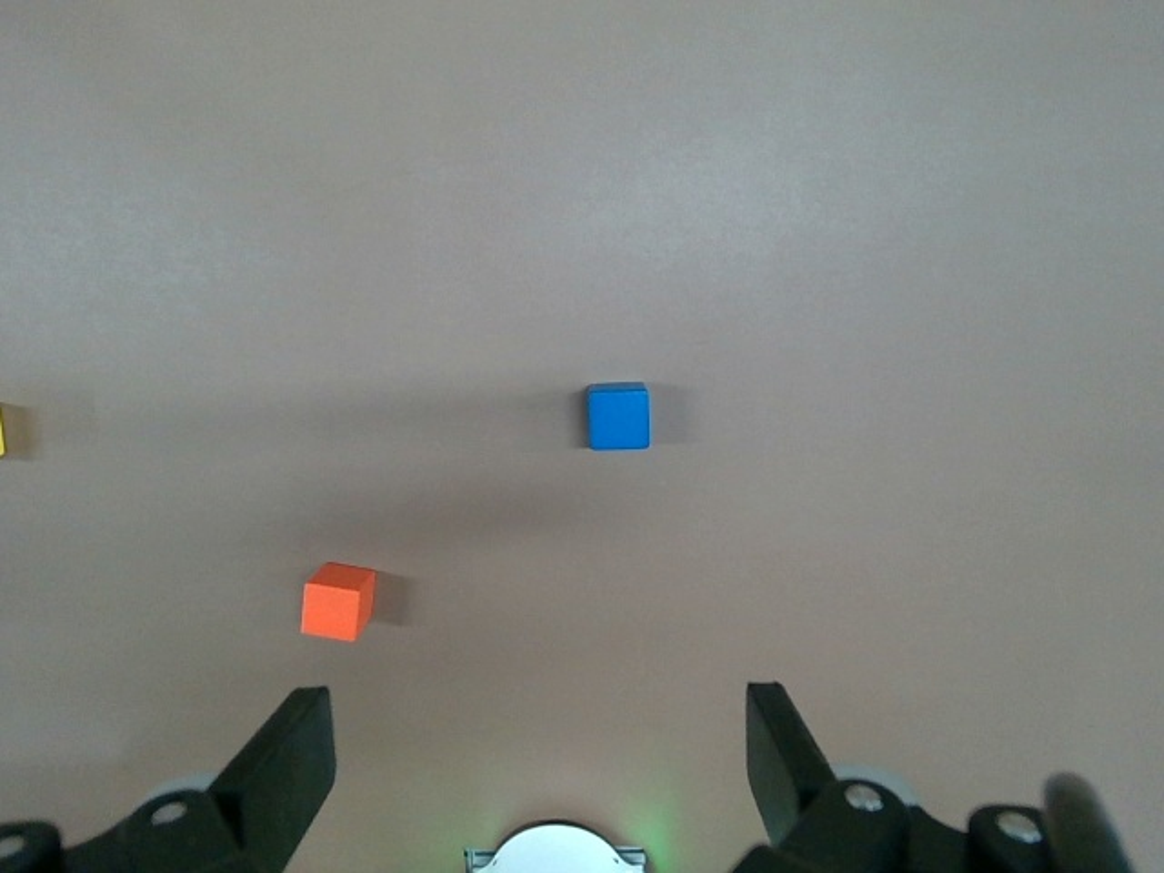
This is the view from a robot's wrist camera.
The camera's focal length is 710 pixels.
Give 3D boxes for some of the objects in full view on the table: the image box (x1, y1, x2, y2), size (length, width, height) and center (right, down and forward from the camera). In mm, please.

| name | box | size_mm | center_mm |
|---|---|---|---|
| orange cube | [300, 562, 376, 642] | [54, 52, 51] | [-220, 149, 643] |

